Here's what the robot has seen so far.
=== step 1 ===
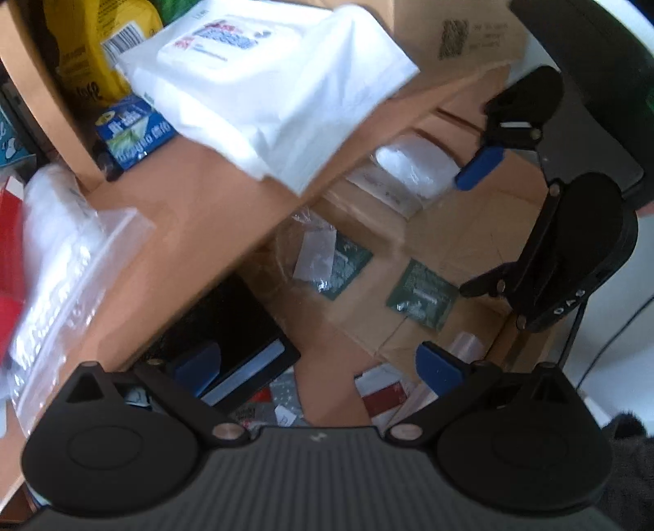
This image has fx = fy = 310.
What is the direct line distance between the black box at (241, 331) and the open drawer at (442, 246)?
The actual distance between the black box at (241, 331) and the open drawer at (442, 246) is close to 9.8 inches.

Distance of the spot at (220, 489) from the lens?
The distance between the lens and the spot at (220, 489) is 1.6 inches.

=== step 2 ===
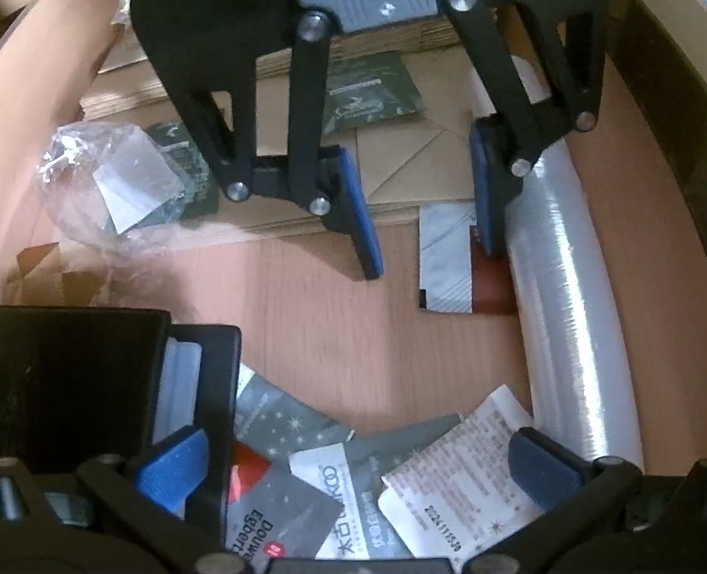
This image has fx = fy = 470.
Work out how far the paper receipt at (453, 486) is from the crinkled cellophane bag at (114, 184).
Going straight from the paper receipt at (453, 486) to the crinkled cellophane bag at (114, 184) covers 9.2 inches.

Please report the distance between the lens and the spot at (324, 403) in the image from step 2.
Measured from the camera, the spot at (324, 403) in the image from step 2 is 7.3 inches away.

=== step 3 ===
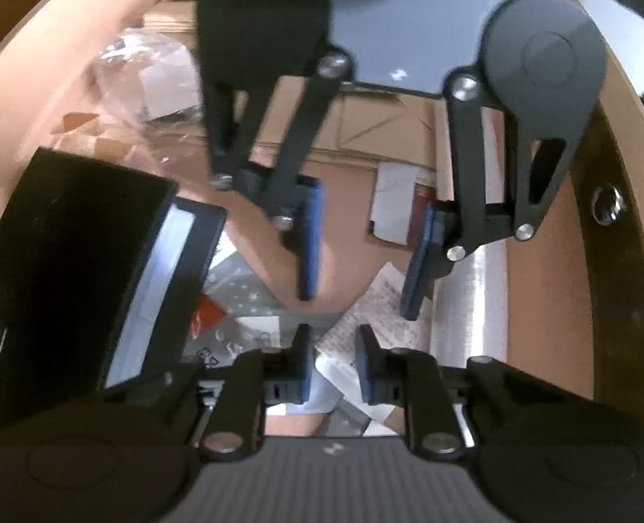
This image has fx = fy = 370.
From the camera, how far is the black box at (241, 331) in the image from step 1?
The range from the camera to the black box at (241, 331) in the image from step 1 is 12.2 inches.

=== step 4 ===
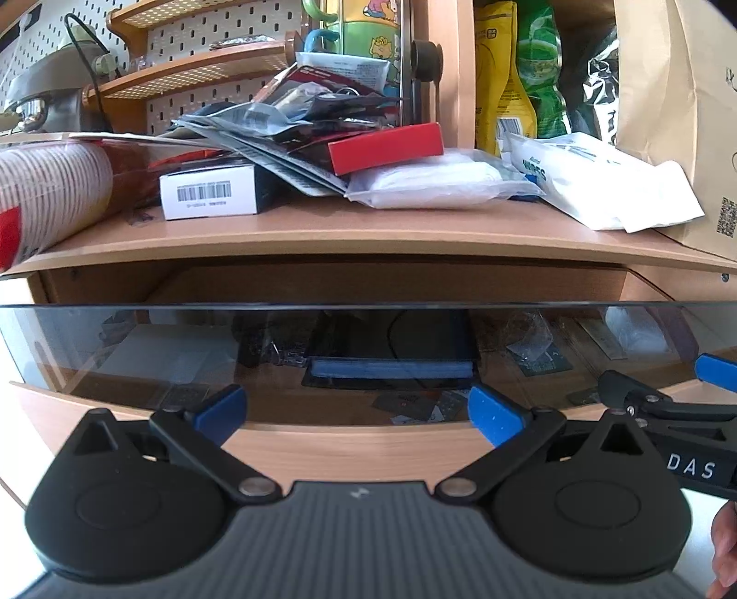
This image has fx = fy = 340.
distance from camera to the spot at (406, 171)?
The spot at (406, 171) lies at roughly 7.9 inches from the camera.

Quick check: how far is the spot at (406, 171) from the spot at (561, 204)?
The direct distance between the spot at (406, 171) and the spot at (561, 204) works out to 4.9 inches.

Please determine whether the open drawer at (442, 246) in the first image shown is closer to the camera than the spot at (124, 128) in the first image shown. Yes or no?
No

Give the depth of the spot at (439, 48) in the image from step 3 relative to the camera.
From where the picture was taken, the spot at (439, 48) in the image from step 3 is about 2.9 inches away.

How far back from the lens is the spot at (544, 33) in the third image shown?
The picture puts the spot at (544, 33) in the third image shown at a depth of 2.4 inches.

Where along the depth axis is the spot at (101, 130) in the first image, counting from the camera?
Seen from the camera, the spot at (101, 130) in the first image lies at a depth of 5.8 inches.

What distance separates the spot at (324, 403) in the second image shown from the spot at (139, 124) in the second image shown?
The distance from the spot at (324, 403) in the second image shown to the spot at (139, 124) in the second image shown is 8.8 inches.

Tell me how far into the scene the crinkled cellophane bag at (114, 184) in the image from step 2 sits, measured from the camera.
Along the camera's viewing axis, the crinkled cellophane bag at (114, 184) in the image from step 2 is 9.5 inches out.

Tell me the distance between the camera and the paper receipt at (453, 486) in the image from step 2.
The depth of the paper receipt at (453, 486) in the image from step 2 is 6.3 inches.

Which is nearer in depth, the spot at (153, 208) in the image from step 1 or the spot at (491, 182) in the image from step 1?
Between the spot at (491, 182) in the image from step 1 and the spot at (153, 208) in the image from step 1, the nearer to the camera turns out to be the spot at (153, 208) in the image from step 1.

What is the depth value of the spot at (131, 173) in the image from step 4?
Seen from the camera, the spot at (131, 173) in the image from step 4 lies at a depth of 9.4 inches.

